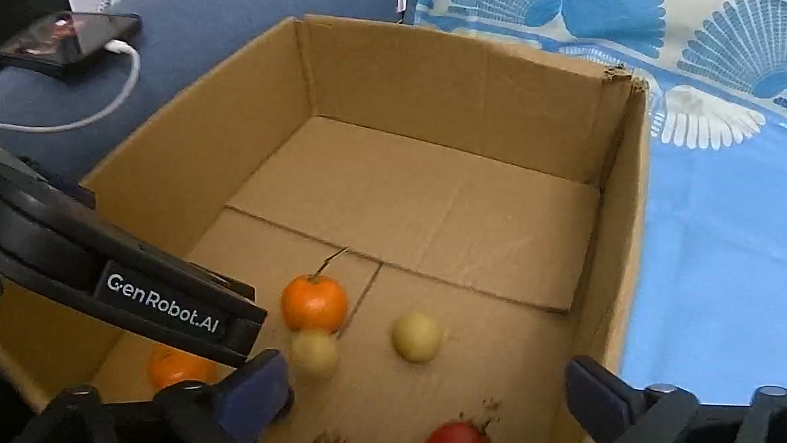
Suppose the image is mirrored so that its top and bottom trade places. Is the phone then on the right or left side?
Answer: Left
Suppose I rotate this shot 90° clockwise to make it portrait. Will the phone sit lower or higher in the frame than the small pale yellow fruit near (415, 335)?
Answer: Higher
